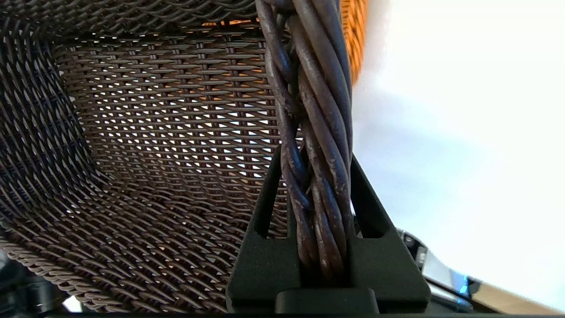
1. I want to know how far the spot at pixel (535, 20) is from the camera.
About 0.280 metres.
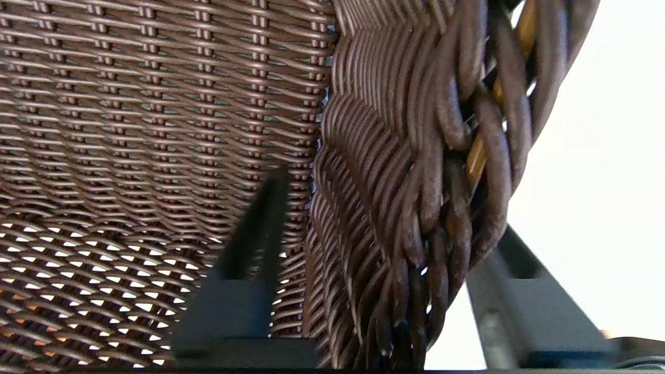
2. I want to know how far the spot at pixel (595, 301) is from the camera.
About 0.299 metres.
